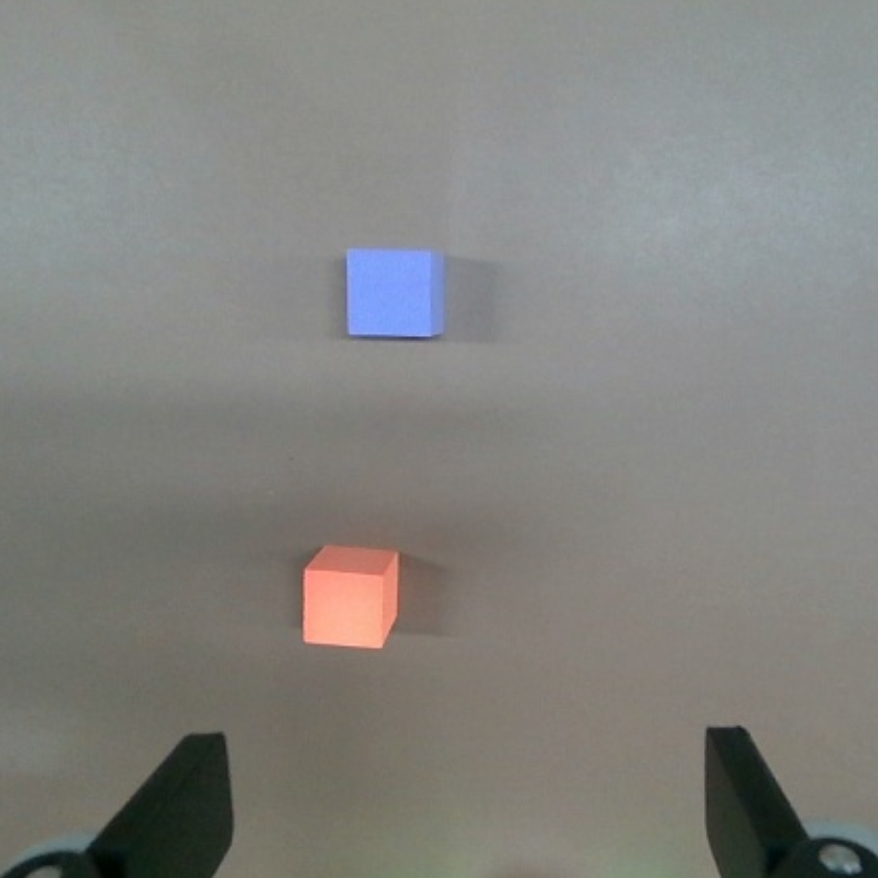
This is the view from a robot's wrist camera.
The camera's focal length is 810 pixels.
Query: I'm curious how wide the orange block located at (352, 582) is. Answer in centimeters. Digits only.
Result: 7.0
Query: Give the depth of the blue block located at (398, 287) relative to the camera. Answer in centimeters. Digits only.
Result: 56.6
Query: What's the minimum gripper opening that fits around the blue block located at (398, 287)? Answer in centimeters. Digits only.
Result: 6.7
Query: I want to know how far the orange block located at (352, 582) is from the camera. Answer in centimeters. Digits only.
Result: 61.6
